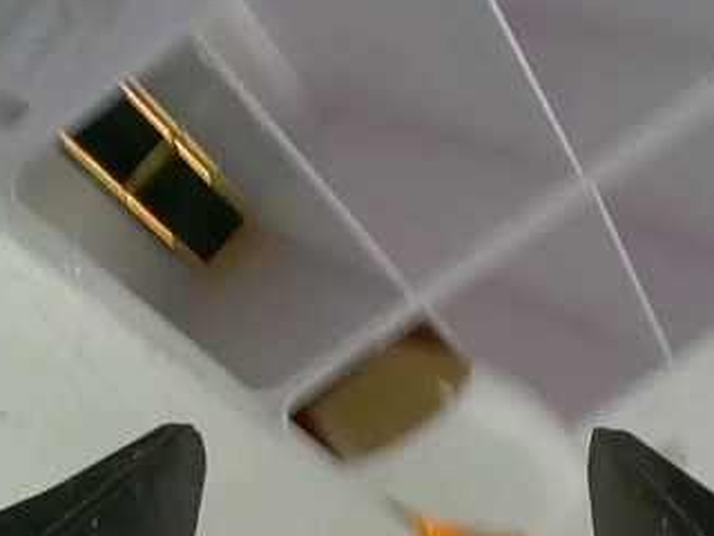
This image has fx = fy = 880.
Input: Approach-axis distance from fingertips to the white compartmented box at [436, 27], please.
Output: Around 0.111m forward.
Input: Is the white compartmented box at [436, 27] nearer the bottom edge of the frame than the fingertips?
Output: No.
